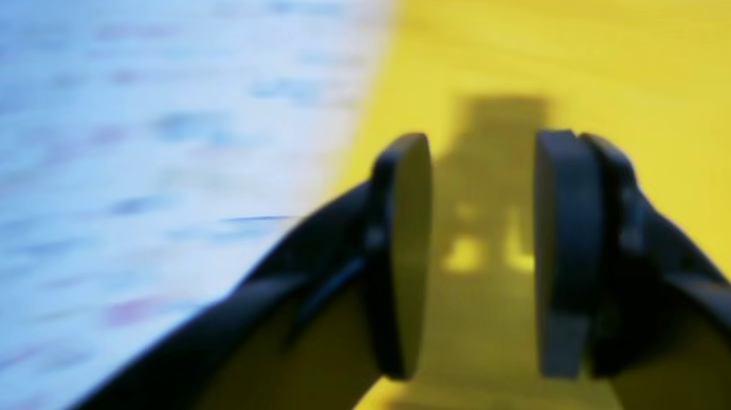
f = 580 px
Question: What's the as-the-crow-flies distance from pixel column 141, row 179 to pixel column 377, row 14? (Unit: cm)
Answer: 12.6 centimetres.

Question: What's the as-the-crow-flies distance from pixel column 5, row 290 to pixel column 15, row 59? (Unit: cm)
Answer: 11.1 centimetres.

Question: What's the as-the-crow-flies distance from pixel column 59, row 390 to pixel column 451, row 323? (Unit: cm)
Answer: 17.4 centimetres.

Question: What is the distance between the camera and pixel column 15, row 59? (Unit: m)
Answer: 0.320 metres.

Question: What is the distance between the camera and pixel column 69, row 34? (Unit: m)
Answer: 0.309 metres.

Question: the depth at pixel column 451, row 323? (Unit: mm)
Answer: 209 millimetres.

